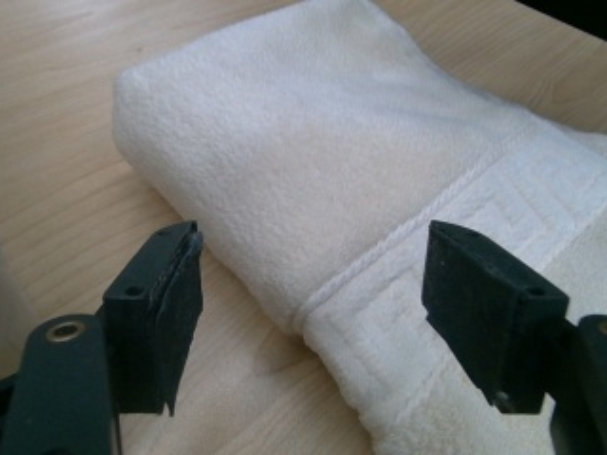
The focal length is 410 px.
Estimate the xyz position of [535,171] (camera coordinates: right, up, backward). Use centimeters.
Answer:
(9.8, 2.4, -18.2)

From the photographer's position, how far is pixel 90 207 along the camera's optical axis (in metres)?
0.191

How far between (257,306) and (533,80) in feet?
0.876

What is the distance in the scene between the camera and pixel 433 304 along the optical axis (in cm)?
9.7

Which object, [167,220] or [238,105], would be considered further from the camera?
[167,220]

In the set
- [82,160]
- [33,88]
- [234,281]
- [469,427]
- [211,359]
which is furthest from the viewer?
[33,88]

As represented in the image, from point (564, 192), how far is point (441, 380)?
0.099m

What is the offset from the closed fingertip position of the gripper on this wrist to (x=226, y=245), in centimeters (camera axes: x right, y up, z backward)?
(-2.8, 0.1, -3.6)

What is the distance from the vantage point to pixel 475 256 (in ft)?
0.275

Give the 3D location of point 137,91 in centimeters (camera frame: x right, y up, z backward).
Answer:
(-6.9, 5.6, -16.6)

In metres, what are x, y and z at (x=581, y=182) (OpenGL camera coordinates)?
(0.117, 0.019, -0.183)

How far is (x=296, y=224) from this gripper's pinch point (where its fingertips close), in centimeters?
2.9

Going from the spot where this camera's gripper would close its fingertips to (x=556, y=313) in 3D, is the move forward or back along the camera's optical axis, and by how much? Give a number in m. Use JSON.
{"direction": "back", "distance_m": 0.043}

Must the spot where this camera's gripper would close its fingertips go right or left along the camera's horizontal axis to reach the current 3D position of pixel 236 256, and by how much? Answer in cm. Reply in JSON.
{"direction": "left", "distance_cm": 2.5}

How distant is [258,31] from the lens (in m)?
0.196

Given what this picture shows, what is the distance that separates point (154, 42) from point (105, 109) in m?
0.076

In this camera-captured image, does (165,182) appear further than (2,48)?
No

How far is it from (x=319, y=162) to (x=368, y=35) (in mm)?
112

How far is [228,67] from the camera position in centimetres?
17.1

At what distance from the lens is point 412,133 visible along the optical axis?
17.1cm

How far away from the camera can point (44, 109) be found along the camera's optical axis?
22.6 centimetres

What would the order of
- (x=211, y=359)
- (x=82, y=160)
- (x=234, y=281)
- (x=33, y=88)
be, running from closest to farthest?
(x=211, y=359), (x=234, y=281), (x=82, y=160), (x=33, y=88)

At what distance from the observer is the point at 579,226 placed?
0.174 meters

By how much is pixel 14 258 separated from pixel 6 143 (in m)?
0.078

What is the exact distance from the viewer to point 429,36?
0.328 meters

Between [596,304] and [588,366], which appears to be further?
[596,304]

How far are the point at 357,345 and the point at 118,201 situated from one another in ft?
0.441
